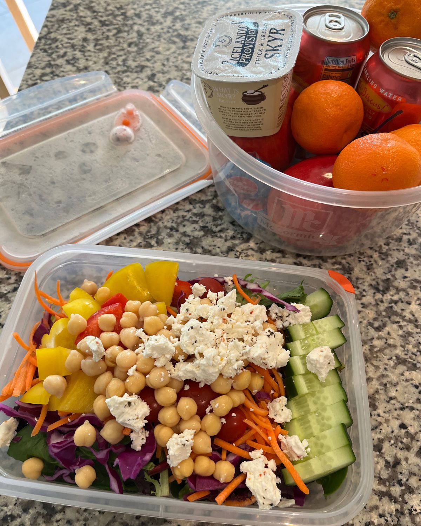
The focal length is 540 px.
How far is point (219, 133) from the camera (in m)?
0.382
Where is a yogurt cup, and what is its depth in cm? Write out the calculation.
Location: (248, 67)
Edges: (238, 135), (258, 7)
Size in pixels = sqrt((258 - 238)^2 + (135 - 7)^2) = 130 px
True size: about 8.8 cm
Depth = focal length * true size / size in pixels = 540 * 8.8 / 130 = 36.6 cm
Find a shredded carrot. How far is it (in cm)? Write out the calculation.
Location: (287, 463)
Edges: (269, 432), (307, 494)
Size in pixels = sqrt((307 - 269)^2 + (494 - 432)^2) = 73 px
True size: about 4.5 cm
Depth = focal length * true size / size in pixels = 540 * 4.5 / 73 = 33.3 cm
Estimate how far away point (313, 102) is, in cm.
38.2
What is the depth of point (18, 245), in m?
0.446
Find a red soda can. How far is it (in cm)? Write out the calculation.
Location: (331, 46)
Edges: (301, 90), (351, 9)
Size in pixels = sqrt((351 - 301)^2 + (90 - 9)^2) = 95 px
True size: about 7.0 cm
Depth = focal length * true size / size in pixels = 540 * 7.0 / 95 = 39.8 cm
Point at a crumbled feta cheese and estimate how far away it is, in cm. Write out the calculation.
Location: (261, 480)
Edges: (250, 452), (271, 507)
Size in pixels = sqrt((271 - 250)^2 + (507 - 452)^2) = 59 px
True size: about 3.5 cm
Depth = focal length * true size / size in pixels = 540 * 3.5 / 59 = 32.0 cm
